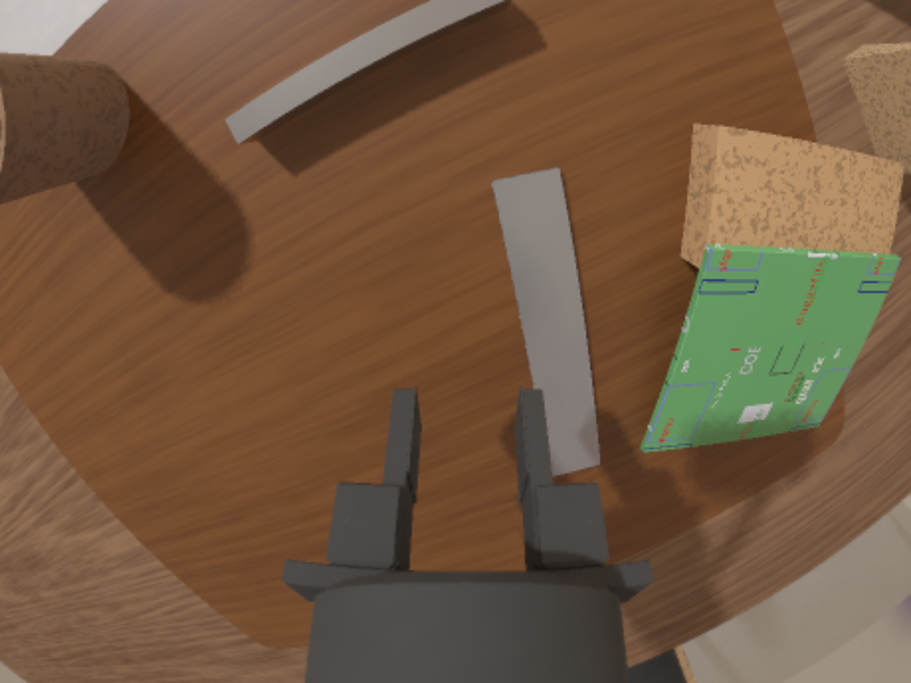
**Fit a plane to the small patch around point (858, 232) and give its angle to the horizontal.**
About 0 deg

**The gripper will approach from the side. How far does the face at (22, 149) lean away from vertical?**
About 0 deg

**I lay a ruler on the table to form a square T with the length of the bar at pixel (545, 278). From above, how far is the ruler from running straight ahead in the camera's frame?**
About 77 deg

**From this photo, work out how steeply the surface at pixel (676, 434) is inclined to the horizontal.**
About 12 deg

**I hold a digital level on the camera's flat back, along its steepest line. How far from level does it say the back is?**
About 26 deg

